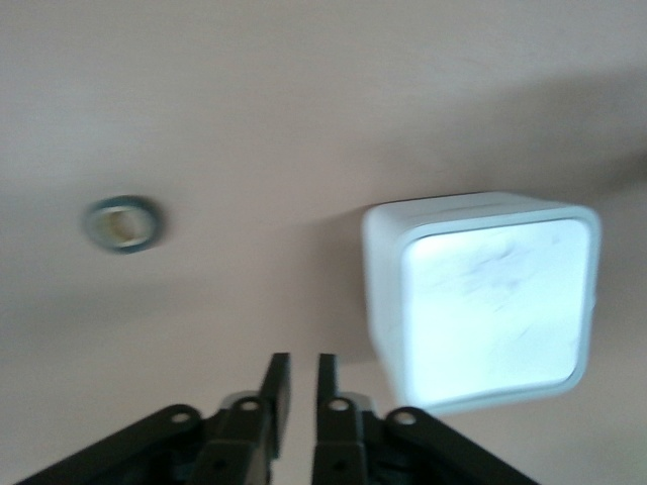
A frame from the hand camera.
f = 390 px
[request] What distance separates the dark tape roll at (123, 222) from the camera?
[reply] 340 mm
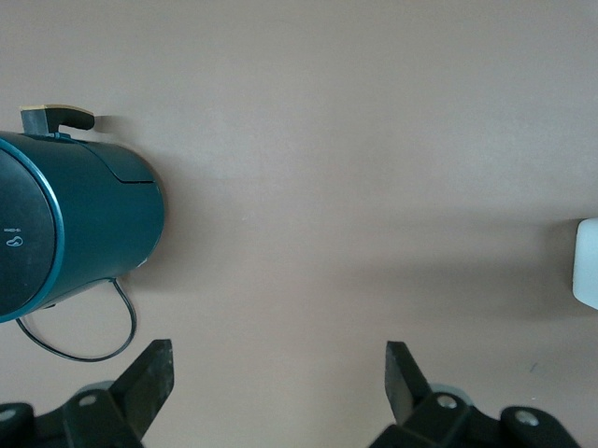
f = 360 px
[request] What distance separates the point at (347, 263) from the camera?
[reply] 624 mm
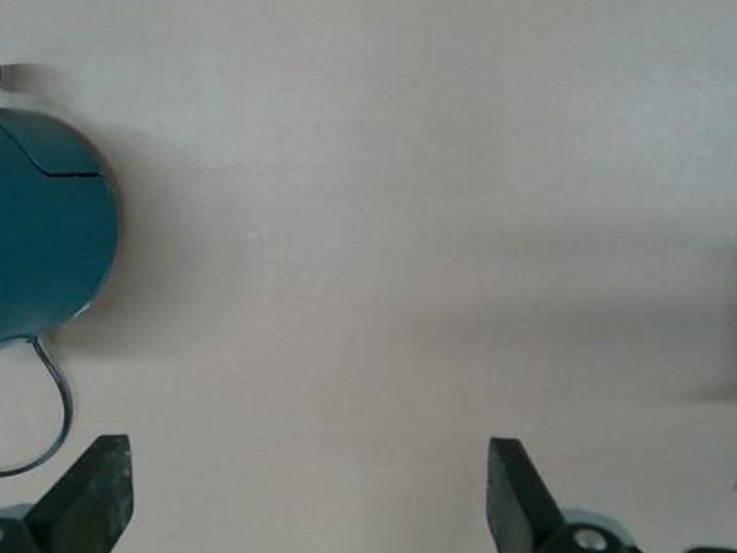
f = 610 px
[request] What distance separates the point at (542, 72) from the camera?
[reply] 588 mm
